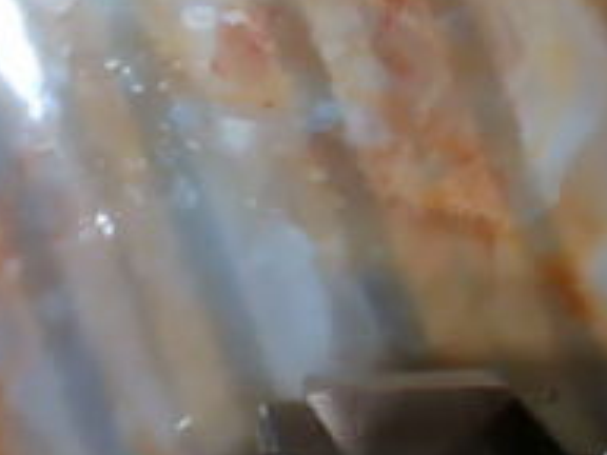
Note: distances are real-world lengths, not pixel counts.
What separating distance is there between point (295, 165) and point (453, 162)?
4.5 cm

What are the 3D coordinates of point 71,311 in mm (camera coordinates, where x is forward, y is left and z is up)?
(402, 66, -24)

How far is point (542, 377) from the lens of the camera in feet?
1.36

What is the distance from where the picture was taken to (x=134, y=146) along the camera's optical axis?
1.319 ft

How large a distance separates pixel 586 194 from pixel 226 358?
0.368 ft

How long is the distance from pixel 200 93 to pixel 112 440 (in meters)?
0.10

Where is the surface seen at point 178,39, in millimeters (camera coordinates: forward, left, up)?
(402, 35, 53)

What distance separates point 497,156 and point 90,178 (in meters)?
0.12

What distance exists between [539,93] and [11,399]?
173mm

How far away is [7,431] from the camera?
40.2cm

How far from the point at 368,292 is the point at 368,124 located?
1.87 inches

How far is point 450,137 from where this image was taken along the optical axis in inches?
16.16

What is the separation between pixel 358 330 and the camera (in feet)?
1.35

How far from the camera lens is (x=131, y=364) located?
405 millimetres

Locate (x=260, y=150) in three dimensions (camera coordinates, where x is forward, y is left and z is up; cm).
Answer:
(40.5, 1.2, 2.2)

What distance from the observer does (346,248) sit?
40.9cm

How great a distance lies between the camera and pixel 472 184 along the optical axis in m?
0.41

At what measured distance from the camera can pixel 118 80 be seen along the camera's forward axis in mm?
401
